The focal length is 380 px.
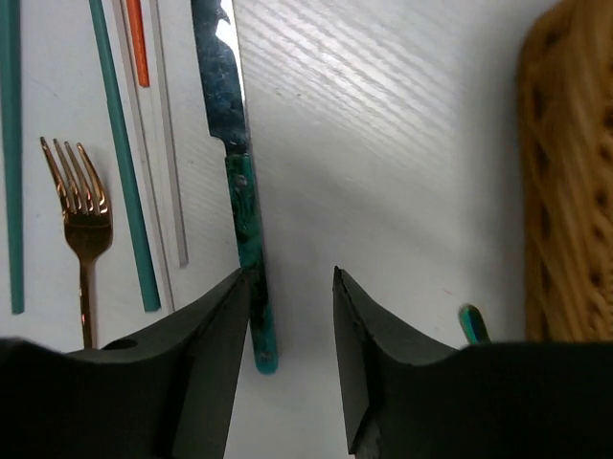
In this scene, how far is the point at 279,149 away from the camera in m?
0.173

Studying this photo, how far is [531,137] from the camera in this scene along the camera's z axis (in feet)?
0.507

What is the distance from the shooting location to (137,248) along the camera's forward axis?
0.187 meters

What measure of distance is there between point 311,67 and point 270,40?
0.068ft

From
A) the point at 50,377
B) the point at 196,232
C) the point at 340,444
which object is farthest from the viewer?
the point at 340,444

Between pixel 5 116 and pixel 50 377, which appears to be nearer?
pixel 50 377

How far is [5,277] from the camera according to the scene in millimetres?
194

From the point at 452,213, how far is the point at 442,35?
79mm

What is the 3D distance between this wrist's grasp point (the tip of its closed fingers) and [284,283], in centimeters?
4.5

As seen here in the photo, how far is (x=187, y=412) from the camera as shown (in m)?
0.070

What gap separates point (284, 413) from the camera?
0.717ft

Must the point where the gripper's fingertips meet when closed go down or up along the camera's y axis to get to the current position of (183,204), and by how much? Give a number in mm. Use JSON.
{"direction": "up", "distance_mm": 32}

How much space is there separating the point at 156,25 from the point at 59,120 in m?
0.063

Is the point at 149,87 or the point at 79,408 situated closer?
the point at 79,408

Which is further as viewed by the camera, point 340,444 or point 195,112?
point 340,444

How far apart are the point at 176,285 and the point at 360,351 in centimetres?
14.2

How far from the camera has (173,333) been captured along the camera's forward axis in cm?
8.3

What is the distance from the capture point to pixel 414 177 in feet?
0.578

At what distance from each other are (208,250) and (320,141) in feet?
0.252

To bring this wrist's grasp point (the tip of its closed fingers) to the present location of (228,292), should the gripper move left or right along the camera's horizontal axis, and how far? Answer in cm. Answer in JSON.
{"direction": "left", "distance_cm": 1.7}

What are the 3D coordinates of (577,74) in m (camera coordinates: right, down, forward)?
(0.087, -0.052, 0.119)

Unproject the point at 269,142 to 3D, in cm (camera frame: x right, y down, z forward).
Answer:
(-1.7, -4.3, 17.2)

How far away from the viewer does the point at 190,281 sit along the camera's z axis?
193 mm

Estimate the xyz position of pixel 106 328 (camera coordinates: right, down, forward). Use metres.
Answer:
(-0.109, 0.051, 0.202)

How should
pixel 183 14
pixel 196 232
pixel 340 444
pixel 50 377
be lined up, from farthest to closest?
pixel 340 444 → pixel 196 232 → pixel 183 14 → pixel 50 377

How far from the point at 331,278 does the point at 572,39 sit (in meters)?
0.134

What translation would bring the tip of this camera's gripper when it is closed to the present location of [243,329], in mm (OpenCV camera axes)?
(-16, 17, -15)
